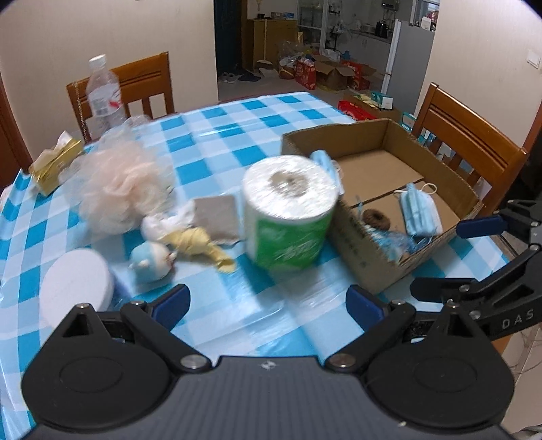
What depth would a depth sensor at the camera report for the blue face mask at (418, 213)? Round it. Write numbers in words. Thirty-two centimetres.
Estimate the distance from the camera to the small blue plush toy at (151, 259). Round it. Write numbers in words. Twenty-six centimetres.
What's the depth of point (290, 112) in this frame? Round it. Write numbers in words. Fifty-nine centimetres.
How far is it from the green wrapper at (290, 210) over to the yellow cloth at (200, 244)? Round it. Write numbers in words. Twelve centimetres.
